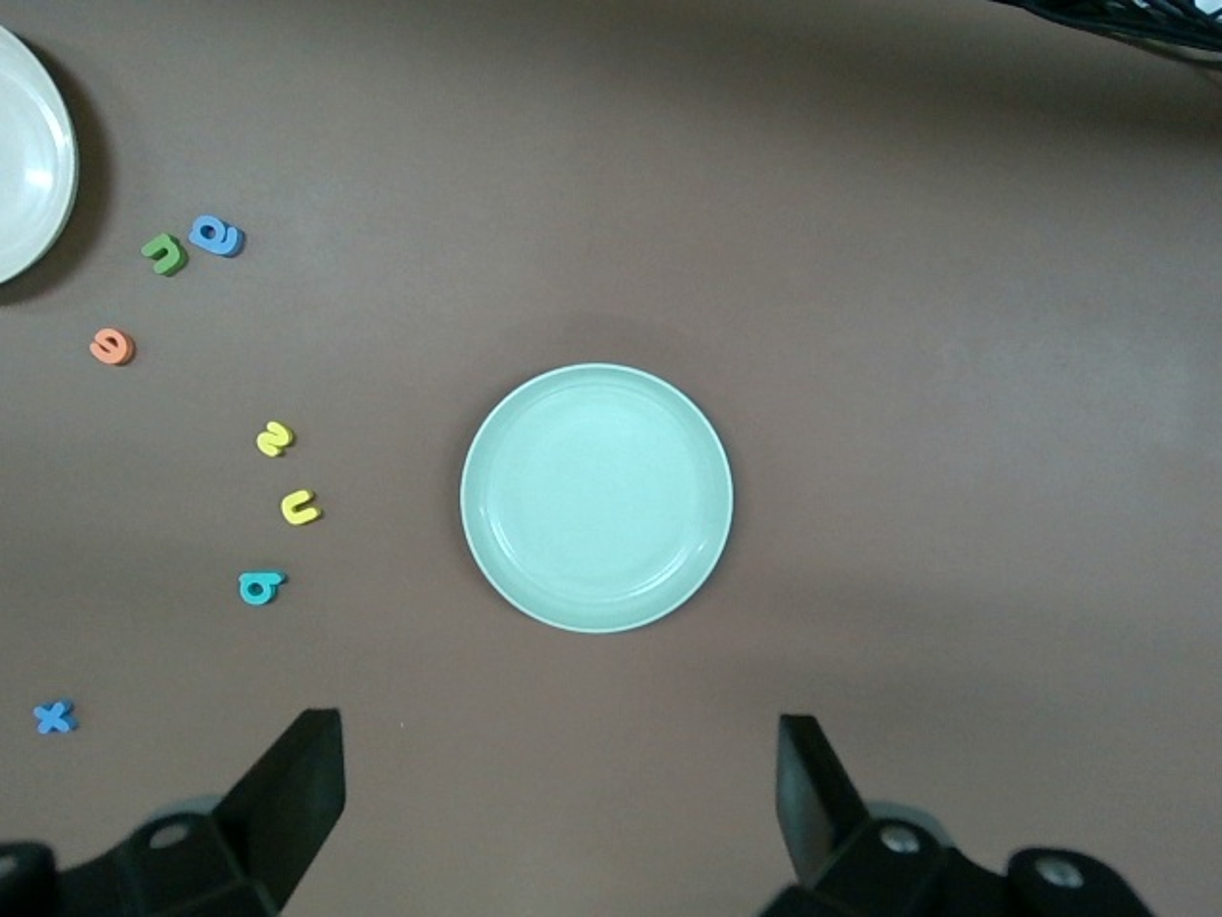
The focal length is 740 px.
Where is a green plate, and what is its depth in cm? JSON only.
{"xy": [596, 476], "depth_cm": 55.8}
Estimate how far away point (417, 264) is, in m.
0.546
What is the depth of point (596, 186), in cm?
54.0
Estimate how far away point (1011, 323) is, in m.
0.551
